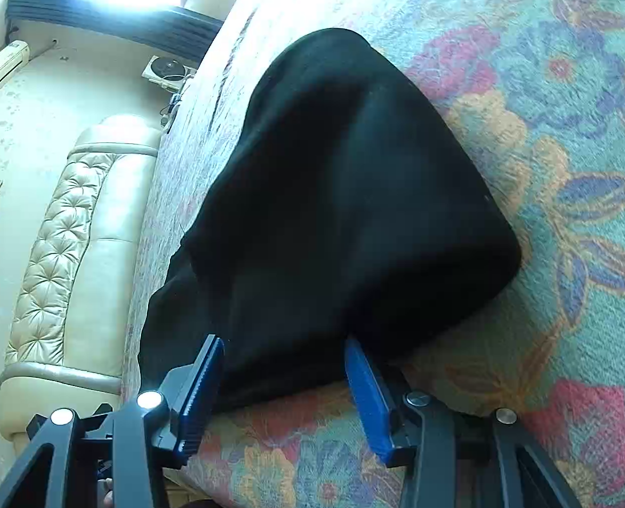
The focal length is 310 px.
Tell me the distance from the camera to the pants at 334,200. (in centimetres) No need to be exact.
about 13 cm
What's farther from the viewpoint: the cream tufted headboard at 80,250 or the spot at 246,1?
the cream tufted headboard at 80,250
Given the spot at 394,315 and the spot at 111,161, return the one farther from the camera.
the spot at 111,161
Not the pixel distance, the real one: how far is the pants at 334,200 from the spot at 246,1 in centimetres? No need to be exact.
about 114 cm
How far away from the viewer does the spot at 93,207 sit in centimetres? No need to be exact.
about 130 cm
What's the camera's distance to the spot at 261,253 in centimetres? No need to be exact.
about 18 cm
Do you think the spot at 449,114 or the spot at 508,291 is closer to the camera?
the spot at 508,291
